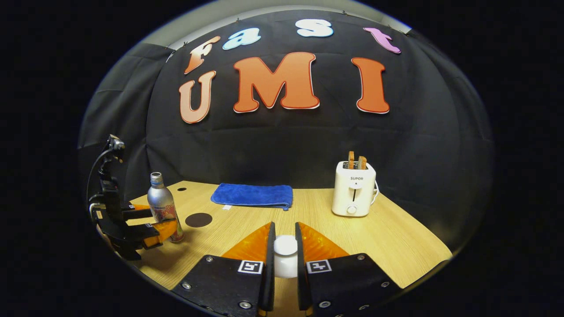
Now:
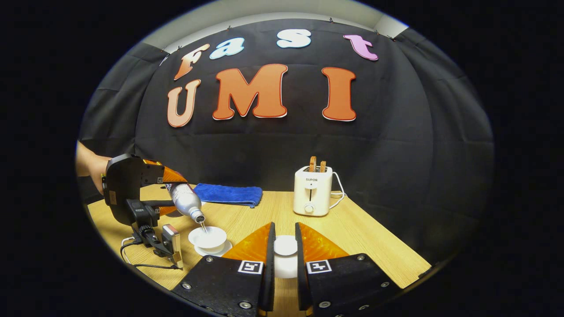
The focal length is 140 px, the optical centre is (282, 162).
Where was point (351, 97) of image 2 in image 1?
[384, 89]
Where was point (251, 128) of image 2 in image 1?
[279, 121]
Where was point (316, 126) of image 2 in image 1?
[350, 118]
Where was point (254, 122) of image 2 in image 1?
[282, 114]
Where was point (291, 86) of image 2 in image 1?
[321, 75]
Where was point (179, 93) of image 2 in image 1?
[192, 87]
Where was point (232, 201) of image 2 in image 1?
[262, 204]
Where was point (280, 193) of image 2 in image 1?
[312, 192]
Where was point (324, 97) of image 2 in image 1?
[357, 88]
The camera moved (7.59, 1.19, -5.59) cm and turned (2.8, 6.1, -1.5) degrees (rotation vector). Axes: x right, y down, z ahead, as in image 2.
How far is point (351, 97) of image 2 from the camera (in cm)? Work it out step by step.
In image 1: (384, 89)
Lens distortion: too large to triangulate
Depth by eye ~ 49.8 cm
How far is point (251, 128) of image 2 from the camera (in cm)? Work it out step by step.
In image 1: (279, 121)
Lens distortion: too large to triangulate
Depth by eye ~ 60.8 cm
